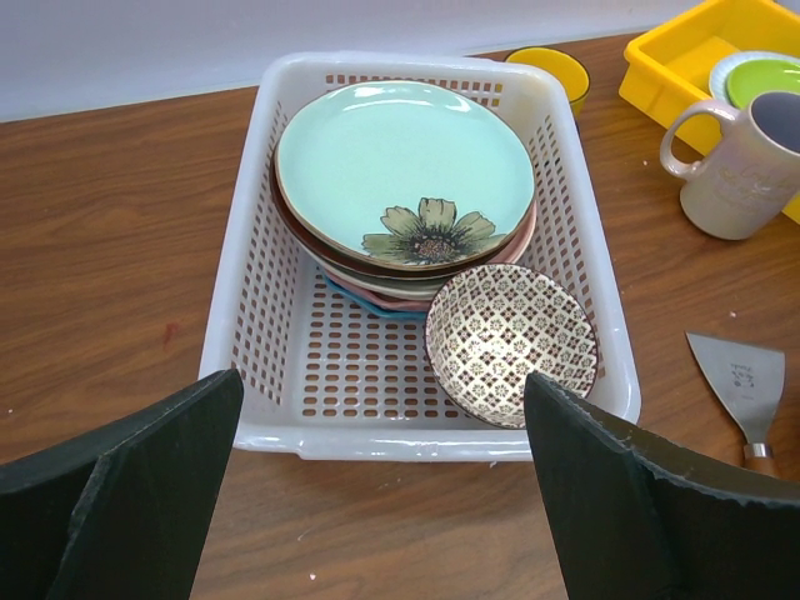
> Drag the purple-lined cream mug horizontally toward the nearest side edge of the frame. Which of its sides is at the front, right or left?
1. right
2. left
1
> If the purple-lined cream mug were moved to the opposite side of the gripper, would it then be to the right of the gripper from the camera's view?
1. no
2. yes
1
